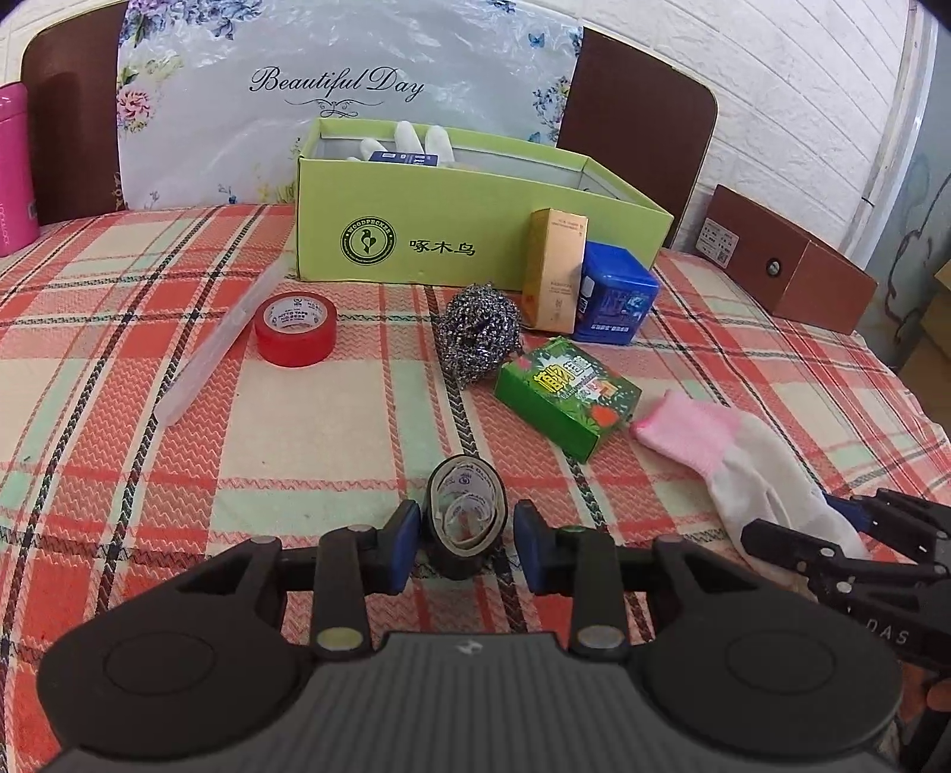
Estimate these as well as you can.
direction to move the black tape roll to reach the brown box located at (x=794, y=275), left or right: right
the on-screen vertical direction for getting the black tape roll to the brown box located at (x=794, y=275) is up
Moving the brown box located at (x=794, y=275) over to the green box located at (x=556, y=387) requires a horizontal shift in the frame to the left.
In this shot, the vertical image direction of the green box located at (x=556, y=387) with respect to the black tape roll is up.
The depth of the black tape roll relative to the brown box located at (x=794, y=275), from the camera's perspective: closer.
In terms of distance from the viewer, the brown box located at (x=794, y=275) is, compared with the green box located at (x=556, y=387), farther.
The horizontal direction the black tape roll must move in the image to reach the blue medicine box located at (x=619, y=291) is right.
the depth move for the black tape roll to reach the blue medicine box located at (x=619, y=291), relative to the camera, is farther
